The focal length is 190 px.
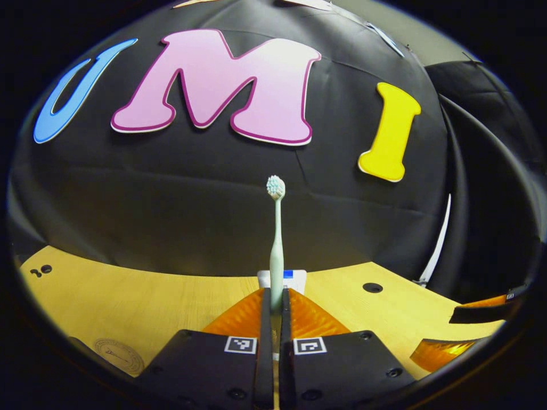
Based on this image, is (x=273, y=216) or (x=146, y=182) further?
(x=273, y=216)

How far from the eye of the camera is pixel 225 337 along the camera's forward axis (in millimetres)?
57

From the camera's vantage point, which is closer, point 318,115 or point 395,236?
point 318,115

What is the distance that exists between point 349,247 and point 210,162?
405 mm

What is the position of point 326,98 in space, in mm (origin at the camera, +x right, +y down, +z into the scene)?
(109, -257, 314)

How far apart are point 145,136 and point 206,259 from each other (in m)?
0.29

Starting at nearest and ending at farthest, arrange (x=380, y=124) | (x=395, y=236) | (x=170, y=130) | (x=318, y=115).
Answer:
(x=170, y=130) < (x=318, y=115) < (x=380, y=124) < (x=395, y=236)

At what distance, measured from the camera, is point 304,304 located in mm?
100

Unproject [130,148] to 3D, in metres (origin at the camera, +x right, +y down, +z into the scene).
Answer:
(-0.242, -0.109, 0.225)

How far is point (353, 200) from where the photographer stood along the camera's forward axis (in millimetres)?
398

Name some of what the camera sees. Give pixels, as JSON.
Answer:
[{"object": "toothbrush", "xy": [277, 239]}]

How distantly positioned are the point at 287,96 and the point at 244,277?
44.3cm

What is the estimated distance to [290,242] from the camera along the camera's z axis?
0.39 m

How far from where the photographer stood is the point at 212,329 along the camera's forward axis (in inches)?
2.64

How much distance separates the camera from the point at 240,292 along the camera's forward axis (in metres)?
0.32

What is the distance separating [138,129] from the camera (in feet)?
0.71

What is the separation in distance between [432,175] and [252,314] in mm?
720

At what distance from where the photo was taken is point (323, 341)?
2.13 inches
